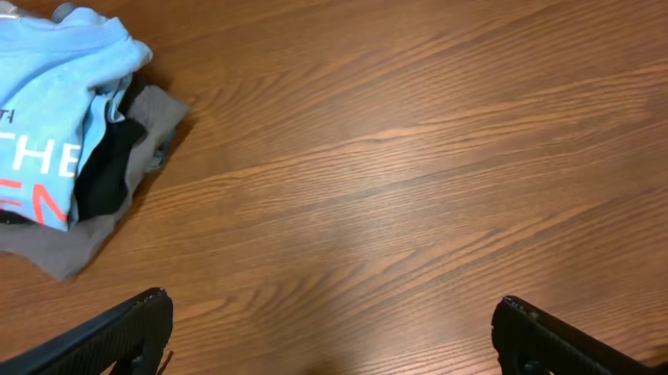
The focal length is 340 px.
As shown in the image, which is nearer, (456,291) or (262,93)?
(456,291)

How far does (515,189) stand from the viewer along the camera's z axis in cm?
44.5

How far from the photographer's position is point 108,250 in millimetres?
455

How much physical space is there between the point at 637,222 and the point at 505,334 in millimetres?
487

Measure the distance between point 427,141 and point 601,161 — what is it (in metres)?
0.231

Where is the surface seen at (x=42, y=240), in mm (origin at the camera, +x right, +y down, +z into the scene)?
(-353, 63, 404)

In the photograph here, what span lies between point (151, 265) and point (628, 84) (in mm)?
690

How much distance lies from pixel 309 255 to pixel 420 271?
14.4 centimetres

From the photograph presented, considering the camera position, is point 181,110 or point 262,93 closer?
point 181,110

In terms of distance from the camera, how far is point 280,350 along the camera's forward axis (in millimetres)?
430

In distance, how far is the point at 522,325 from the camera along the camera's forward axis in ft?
0.267

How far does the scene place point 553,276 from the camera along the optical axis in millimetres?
429

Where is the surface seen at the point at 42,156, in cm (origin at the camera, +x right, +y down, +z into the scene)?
(-28.5, -3.1, 32.7)

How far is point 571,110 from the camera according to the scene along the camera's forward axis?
45.6 cm

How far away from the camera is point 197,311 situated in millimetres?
440

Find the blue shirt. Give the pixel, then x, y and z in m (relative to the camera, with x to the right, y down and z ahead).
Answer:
(47,104), at (-0.284, -0.083, 0.331)

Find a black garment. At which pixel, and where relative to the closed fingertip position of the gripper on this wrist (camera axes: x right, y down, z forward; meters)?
(104, 179), offset (-0.261, -0.044, 0.287)

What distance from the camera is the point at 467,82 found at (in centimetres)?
46.7
